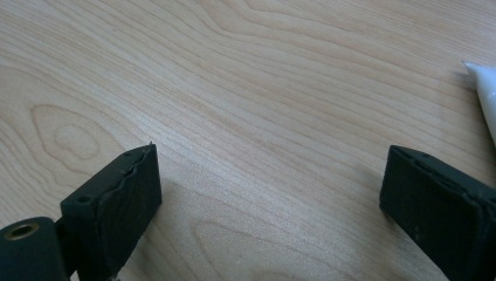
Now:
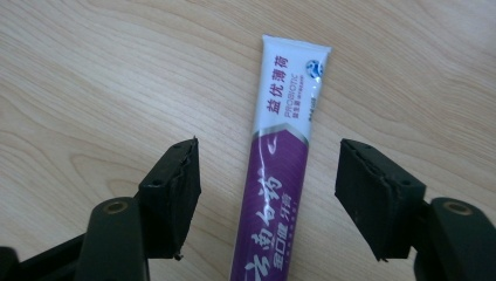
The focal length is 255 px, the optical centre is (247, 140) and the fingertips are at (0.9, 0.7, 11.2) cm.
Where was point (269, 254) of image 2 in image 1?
out of view
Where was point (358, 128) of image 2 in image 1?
out of view
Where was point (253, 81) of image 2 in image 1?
[460, 121]
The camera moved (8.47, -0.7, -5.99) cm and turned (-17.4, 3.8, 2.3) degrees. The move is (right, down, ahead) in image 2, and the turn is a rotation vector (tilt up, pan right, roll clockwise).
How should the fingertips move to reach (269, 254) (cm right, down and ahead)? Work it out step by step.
In image 1: out of view, so can't triangulate
Depth by eye ≈ 13.8 cm
Right of the camera = (x - centre x) × depth / focal length = (269 - 247) × 13.8 / 255 = 1.2 cm
Down from the camera = (y - centre y) × depth / focal length = (254 - 140) × 13.8 / 255 = 6.2 cm
Offset = (right, down, depth) - fingertips = (1.2, 6.2, 13.8) - (0.9, 0.7, 11.2) = (0.3, 5.5, 2.6) cm
Between the fingers? no
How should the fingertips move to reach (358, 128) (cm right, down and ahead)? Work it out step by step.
In image 1: out of view, so can't triangulate
Depth by eye ≈ 17.2 cm
Right of the camera = (x - centre x) × depth / focal length = (358 - 247) × 17.2 / 255 = 7.5 cm
Down from the camera = (y - centre y) × depth / focal length = (128 - 140) × 17.2 / 255 = -0.8 cm
Offset = (right, down, depth) - fingertips = (7.5, -0.8, 17.2) - (0.9, 0.7, 11.2) = (6.6, -1.5, 6.0) cm
Between the fingers? no
